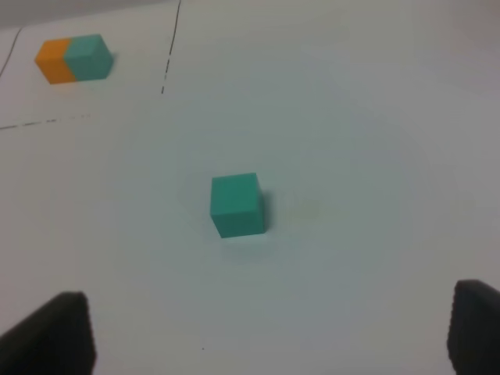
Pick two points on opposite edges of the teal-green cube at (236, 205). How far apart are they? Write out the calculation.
Physical size: about 5.4 cm
Endpoints: (233, 176), (240, 235)
Apparent size = sqrt((240 - 233)^2 + (235 - 176)^2) = 59 px
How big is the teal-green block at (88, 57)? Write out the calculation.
Physical size: about 6.1 cm
Endpoints: (65, 60), (111, 55)
Apparent size = sqrt((111 - 65)^2 + (60 - 55)^2) = 46 px
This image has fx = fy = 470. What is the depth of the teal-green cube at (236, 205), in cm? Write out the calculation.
Distance from the camera = focal length * physical size / apparent size = 470 * 5.4 / 59 = 43.0 cm
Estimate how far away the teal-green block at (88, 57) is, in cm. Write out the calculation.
Distance from the camera = focal length * physical size / apparent size = 470 * 6.1 / 46 = 62.3 cm
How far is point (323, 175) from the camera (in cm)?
46.8
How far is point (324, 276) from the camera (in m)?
0.399
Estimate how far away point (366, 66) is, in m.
0.560
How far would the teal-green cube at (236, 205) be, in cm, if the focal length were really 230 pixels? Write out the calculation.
Distance from the camera = focal length * physical size / apparent size = 230 * 5.4 / 59 = 21.1 cm
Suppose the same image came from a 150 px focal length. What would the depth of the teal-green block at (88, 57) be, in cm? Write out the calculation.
Distance from the camera = focal length * physical size / apparent size = 150 * 6.1 / 46 = 19.9 cm
